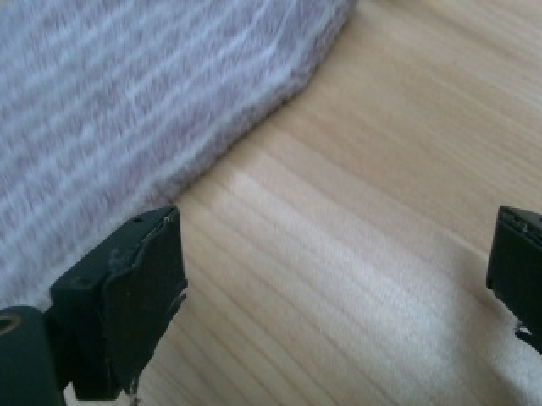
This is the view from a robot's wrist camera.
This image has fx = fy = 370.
What distance separates the spot at pixel x=77, y=224 from the camera? Give it in millimeters. Just the number.

128

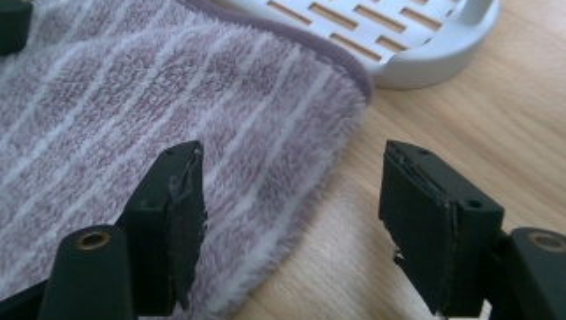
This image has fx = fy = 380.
What distance separates the spot at pixel x=23, y=299 from the camera? Give it in millimeters. Just the number.

59

